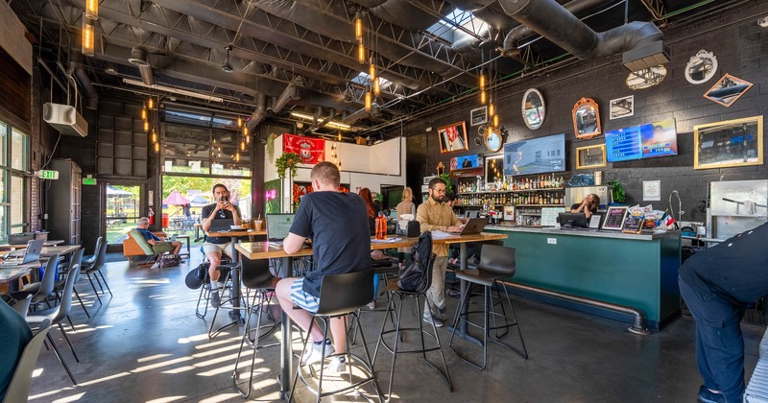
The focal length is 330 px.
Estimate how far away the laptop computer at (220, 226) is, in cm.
459.4
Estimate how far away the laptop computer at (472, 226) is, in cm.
364.7
